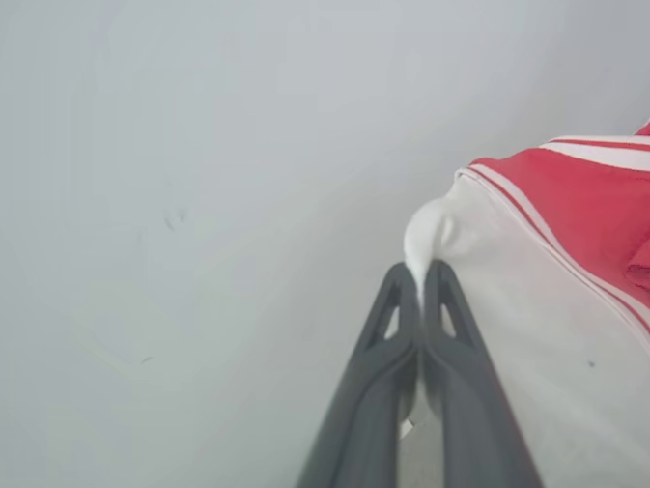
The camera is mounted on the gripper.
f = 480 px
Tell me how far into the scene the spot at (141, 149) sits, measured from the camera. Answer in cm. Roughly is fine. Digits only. 40
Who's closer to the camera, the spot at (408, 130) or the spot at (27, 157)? spot at (27, 157)
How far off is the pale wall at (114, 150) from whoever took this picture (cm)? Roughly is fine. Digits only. 40
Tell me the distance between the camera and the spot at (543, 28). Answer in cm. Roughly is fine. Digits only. 45
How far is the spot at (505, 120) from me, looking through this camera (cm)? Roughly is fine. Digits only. 48
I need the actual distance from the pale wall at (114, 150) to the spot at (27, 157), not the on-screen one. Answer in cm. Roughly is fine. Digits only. 5
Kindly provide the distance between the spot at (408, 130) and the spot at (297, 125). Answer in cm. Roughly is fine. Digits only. 11
